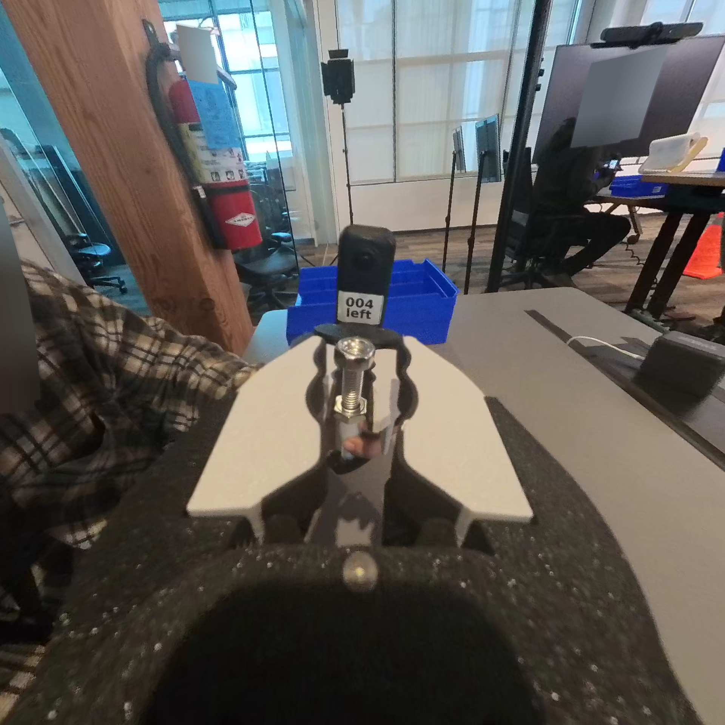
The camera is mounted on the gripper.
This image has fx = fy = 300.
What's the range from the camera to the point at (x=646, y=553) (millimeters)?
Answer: The camera is 256 millimetres from the point at (x=646, y=553).
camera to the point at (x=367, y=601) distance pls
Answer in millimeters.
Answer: The depth is 46 millimetres.
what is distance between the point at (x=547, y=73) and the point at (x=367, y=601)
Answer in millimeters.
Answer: It's about 6010 millimetres.
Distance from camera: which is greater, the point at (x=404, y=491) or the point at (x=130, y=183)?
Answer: The point at (x=130, y=183), by depth.
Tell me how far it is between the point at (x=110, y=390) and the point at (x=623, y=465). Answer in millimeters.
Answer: 562 millimetres
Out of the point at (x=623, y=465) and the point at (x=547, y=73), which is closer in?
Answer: The point at (x=623, y=465), by the look of it.
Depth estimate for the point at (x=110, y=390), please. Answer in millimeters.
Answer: Roughly 333 millimetres.
